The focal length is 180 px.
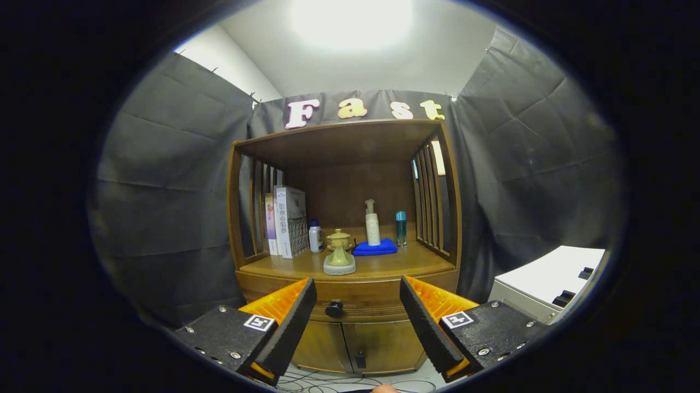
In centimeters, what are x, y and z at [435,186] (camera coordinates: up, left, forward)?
(5.1, -21.0, 43.2)

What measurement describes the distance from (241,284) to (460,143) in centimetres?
158.2

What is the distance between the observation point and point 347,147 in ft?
1.657

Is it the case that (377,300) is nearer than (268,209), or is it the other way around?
(377,300)

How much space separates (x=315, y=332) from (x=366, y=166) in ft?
2.209

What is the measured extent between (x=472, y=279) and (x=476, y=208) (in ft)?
1.920

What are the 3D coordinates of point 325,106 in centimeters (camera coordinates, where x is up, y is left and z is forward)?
(93.9, 24.0, 128.2)

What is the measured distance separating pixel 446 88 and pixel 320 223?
2293 mm

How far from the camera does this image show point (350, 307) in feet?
1.083

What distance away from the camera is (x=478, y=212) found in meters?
1.011

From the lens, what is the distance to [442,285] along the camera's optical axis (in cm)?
31.5

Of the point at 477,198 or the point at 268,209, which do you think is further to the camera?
the point at 477,198

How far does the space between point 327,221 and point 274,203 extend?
0.233 meters

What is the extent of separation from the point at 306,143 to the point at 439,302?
47.7cm

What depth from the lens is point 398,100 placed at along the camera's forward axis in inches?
51.64

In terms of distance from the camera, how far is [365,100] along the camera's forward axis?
1308 millimetres

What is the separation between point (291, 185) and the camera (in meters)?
0.717

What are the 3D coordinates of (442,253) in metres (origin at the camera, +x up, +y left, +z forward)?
(-0.148, -0.226, 0.406)

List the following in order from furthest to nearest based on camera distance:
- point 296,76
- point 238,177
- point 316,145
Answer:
point 296,76 → point 316,145 → point 238,177

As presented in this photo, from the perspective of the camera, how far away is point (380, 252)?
0.514m

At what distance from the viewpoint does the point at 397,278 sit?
33.1 cm

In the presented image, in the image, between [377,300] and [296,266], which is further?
[296,266]

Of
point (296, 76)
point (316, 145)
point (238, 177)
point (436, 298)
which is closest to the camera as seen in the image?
point (436, 298)
